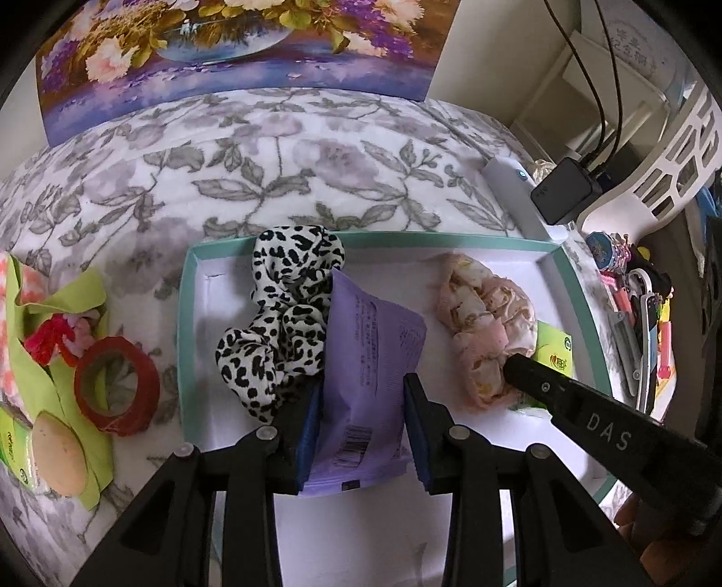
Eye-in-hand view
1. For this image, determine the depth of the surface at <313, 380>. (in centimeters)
It's about 10.8 centimeters away.
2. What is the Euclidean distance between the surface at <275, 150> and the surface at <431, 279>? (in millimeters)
Around 170 millimeters.
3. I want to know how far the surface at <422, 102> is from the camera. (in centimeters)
That's 31.7 centimeters.
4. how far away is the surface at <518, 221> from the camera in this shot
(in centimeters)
It's about 24.4 centimeters away.
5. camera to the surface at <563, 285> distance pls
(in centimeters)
I'd say 20.7 centimeters.
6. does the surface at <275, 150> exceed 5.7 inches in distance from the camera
Yes
